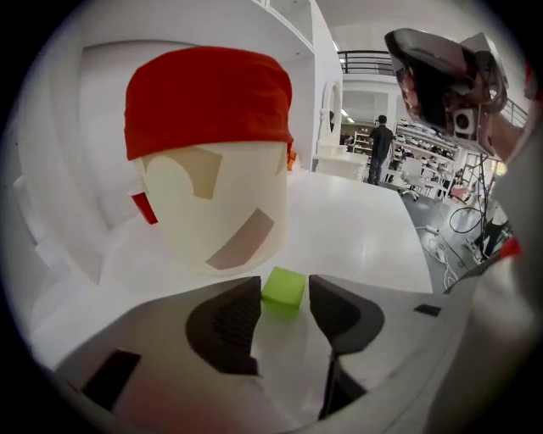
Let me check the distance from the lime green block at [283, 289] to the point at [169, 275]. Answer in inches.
Straight line: 5.6 inches.
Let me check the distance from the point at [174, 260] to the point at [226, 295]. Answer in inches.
Straight line: 5.4 inches.
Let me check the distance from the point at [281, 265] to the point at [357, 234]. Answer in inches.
Straight line: 5.3 inches.
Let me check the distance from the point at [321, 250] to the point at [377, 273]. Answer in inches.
Straight line: 3.1 inches.
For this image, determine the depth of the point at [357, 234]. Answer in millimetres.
Its depth is about 185 millimetres.
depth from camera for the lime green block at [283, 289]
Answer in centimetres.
Approximately 9.1 centimetres.
